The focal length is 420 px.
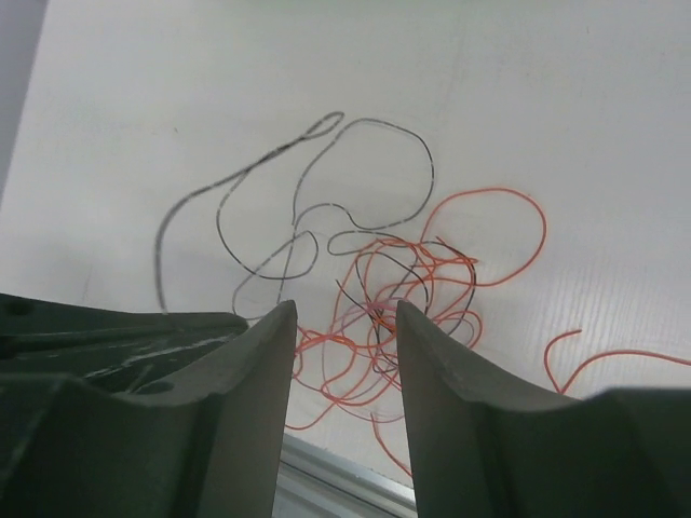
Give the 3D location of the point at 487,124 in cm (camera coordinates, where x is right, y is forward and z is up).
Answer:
(12.0, 37.1, 11.8)

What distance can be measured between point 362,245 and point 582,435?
1.176 ft

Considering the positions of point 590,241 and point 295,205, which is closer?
point 590,241

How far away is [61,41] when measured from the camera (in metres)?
0.58

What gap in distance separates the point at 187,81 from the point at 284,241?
0.24 m

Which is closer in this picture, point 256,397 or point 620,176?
point 256,397

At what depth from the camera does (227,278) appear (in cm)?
44.3

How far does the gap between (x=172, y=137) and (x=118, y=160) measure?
8.5 centimetres

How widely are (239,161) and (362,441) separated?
31.1 centimetres

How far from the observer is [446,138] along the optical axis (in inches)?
15.04

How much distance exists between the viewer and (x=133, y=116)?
0.52 metres

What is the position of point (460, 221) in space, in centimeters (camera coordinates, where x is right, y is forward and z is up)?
(9.5, 36.8, 3.2)

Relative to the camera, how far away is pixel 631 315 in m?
0.32

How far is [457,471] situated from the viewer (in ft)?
0.23

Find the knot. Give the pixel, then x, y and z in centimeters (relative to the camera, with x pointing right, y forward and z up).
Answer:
[380,314], at (2.7, 38.1, -5.0)

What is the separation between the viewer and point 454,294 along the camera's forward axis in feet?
1.19

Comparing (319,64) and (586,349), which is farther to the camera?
(319,64)

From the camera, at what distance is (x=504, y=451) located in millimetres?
51
